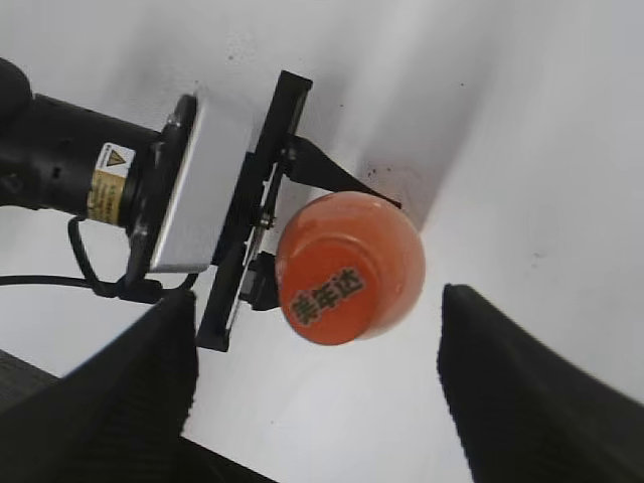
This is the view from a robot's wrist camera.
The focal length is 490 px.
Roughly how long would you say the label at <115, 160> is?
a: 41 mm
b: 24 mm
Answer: a: 41 mm
